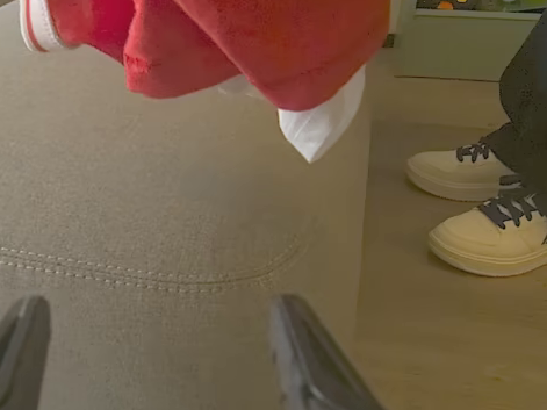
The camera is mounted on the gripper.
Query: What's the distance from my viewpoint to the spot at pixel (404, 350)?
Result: 797mm.
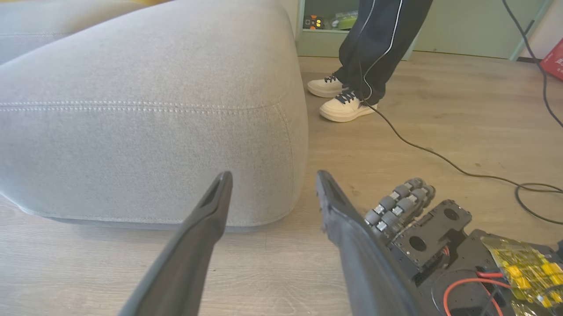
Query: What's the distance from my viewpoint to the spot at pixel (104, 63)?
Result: 322mm.
